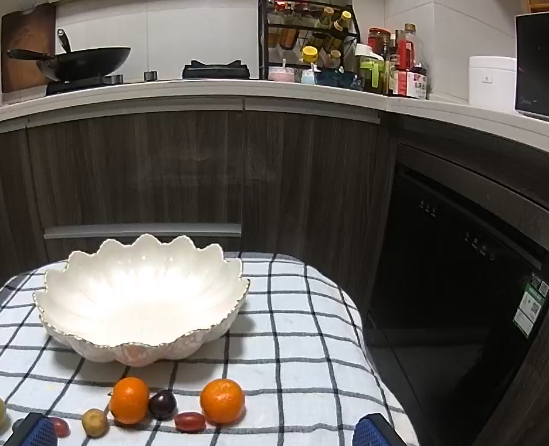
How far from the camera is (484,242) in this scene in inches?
21.37

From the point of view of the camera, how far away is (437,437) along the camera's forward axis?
23.53 inches

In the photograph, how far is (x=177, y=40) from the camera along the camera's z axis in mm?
1256

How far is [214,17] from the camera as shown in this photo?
1.243 metres

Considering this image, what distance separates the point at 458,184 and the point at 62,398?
704 millimetres

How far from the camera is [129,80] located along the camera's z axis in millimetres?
1281

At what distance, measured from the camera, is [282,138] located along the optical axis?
0.898 meters

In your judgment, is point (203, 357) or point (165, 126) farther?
point (165, 126)

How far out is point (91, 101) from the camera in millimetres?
782

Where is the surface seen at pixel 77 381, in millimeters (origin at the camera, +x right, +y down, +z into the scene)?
(-216, 169, 327)

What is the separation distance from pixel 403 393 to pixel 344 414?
57.0 centimetres

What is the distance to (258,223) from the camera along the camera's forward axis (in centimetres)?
96.8

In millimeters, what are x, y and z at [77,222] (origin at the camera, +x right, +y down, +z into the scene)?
(-538, -20, 902)

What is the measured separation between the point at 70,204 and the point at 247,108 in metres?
0.535

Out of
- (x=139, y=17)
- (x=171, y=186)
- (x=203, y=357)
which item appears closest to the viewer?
(x=203, y=357)

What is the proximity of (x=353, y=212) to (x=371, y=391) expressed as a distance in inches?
26.40

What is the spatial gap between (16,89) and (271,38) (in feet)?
3.415

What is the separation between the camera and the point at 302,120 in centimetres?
88.6

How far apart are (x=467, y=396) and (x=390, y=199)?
53.8cm

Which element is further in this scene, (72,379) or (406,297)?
(406,297)

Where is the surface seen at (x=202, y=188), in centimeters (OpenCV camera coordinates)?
(-18.0, -9.2, 91.8)

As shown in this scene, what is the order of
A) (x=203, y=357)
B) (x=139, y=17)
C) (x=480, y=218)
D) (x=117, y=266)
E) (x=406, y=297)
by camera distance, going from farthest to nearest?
1. (x=139, y=17)
2. (x=406, y=297)
3. (x=480, y=218)
4. (x=117, y=266)
5. (x=203, y=357)

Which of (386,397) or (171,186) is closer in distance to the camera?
(386,397)
